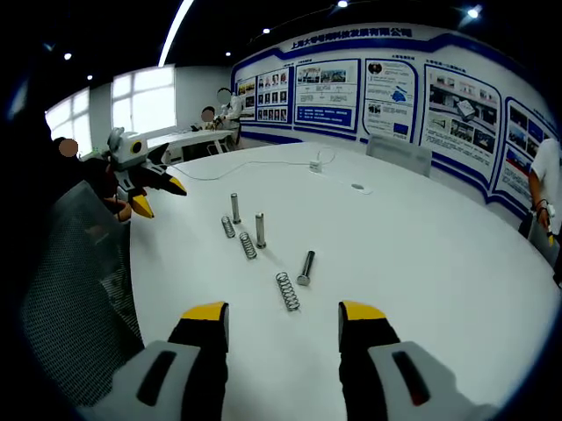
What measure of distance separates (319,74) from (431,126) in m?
1.711

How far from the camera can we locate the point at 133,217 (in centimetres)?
35.2

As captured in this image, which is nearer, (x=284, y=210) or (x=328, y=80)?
(x=284, y=210)

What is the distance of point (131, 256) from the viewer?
243 mm

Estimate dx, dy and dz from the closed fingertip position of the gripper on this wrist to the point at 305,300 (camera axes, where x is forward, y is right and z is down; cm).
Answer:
(8.3, 2.1, 4.1)

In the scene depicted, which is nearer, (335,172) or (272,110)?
(335,172)

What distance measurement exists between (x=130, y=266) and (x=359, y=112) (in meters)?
2.508

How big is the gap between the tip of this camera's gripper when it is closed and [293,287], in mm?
105

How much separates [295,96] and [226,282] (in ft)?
10.372

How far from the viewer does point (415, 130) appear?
148.2 centimetres

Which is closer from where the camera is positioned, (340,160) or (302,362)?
(302,362)

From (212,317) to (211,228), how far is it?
0.269 meters

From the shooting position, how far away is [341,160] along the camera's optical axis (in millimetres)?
839

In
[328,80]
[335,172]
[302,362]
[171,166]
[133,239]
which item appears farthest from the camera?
[328,80]

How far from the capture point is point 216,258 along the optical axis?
10.43 inches

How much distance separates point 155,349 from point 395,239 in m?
0.378

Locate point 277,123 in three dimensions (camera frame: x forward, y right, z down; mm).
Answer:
(3186, -122, -1757)

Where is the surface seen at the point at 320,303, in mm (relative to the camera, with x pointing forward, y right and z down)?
(203, 44, 106)

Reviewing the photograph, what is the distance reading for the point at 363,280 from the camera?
234mm

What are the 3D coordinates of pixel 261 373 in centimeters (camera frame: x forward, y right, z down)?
(12.9, -2.2, 15.0)

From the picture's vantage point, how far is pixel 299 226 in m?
0.344

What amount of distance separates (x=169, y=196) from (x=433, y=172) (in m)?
2.263

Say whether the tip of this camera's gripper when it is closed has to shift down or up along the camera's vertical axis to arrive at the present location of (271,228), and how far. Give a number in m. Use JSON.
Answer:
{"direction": "up", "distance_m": 0.039}

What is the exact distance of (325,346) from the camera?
0.156 metres

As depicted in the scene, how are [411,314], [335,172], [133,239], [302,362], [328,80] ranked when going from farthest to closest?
[328,80], [335,172], [133,239], [411,314], [302,362]

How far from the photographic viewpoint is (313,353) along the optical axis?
14.9 centimetres

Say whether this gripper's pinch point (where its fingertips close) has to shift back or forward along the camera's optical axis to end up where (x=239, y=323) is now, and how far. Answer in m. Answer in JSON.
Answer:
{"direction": "forward", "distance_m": 0.052}
